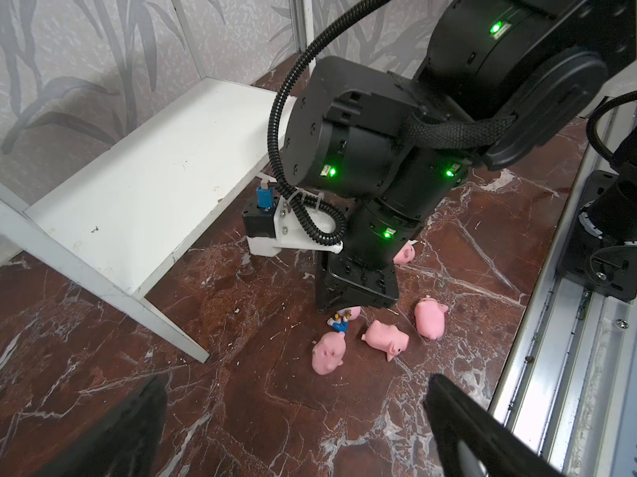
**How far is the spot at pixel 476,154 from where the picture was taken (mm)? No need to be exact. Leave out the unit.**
156

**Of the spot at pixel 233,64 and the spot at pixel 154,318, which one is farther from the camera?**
spot at pixel 233,64

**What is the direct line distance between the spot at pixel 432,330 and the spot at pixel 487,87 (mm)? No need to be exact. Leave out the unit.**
243

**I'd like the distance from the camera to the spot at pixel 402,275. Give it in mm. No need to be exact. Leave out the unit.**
378

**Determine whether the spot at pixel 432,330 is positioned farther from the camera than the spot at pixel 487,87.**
yes

